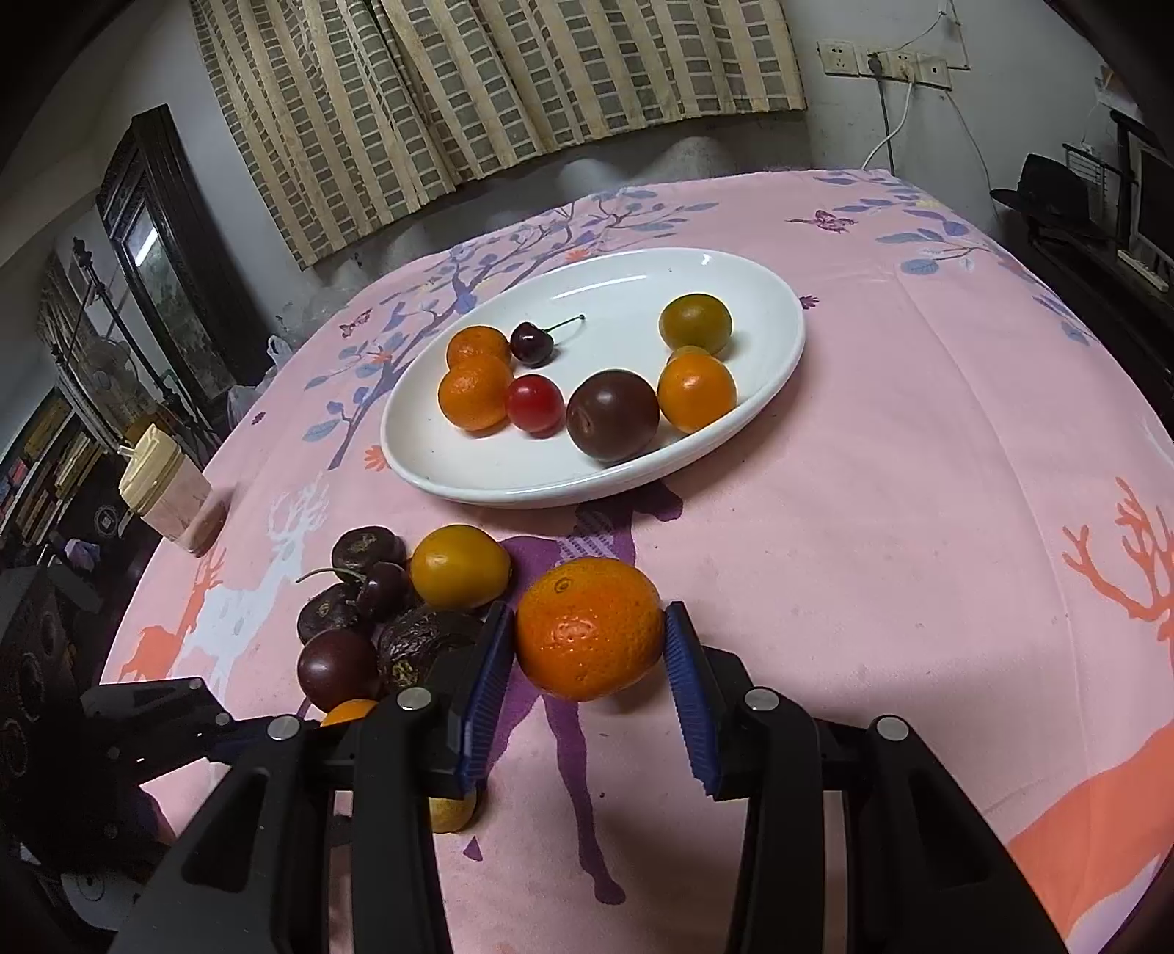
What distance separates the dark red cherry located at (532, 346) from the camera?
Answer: 27.7 cm
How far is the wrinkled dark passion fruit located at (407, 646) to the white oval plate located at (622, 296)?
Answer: 27.8 cm
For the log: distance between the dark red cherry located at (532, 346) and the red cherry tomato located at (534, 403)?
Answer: 7.7 cm
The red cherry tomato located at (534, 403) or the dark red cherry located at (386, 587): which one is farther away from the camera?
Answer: The red cherry tomato
